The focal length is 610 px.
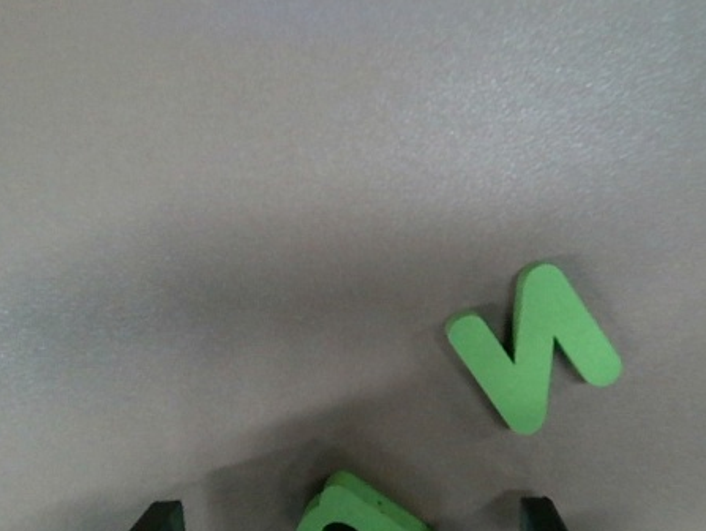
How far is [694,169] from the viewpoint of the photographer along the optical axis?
13.4 centimetres

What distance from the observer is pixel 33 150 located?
153mm

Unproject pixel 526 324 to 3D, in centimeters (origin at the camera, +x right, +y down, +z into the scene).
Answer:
(3.9, 1.3, 13.5)

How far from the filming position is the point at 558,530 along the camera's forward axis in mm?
126

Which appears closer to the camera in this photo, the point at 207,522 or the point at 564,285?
the point at 564,285

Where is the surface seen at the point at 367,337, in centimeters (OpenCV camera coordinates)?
(0.4, 1.7, 14.7)

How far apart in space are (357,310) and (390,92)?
0.168ft

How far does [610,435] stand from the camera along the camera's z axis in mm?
142

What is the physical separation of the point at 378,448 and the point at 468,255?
0.172ft

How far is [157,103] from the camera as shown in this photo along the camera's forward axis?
0.486 feet

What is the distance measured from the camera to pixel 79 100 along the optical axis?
150mm

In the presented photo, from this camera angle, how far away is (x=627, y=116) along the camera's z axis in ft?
0.442

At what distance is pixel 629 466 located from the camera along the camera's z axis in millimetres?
142

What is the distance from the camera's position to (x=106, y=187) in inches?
5.97

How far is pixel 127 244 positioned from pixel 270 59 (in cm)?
5.6

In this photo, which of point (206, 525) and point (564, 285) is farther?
point (206, 525)

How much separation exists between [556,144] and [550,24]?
1.04 inches

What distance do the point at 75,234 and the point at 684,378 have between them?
151 mm

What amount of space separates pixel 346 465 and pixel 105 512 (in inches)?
2.57

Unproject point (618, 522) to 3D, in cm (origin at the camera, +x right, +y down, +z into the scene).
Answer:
(6.5, 6.3, 14.4)

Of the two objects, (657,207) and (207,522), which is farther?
(207,522)
